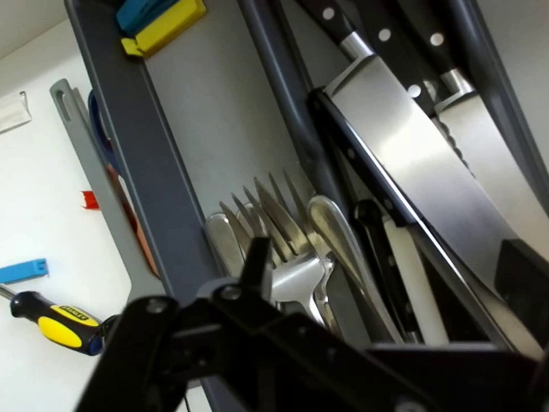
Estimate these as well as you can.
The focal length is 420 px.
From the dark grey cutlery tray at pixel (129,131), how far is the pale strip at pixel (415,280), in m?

0.211

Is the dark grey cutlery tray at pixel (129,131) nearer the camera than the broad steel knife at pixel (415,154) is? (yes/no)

No.

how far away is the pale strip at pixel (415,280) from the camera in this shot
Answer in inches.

9.9

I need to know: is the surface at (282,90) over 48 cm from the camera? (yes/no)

No.

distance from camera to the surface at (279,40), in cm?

26.7

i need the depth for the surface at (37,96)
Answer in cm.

37.8

